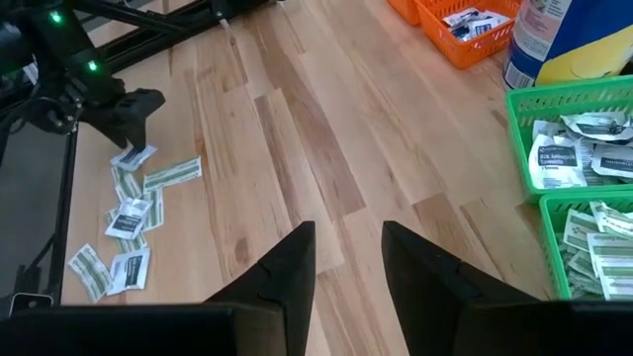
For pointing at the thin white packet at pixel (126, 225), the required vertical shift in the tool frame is down.
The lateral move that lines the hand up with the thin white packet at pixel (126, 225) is 275 millimetres left.
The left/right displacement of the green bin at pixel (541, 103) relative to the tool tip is 212 millimetres right.
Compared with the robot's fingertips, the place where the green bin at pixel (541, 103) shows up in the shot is higher.
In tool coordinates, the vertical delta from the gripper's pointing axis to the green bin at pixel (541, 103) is 13 millimetres up.
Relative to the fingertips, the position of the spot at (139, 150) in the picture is higher.
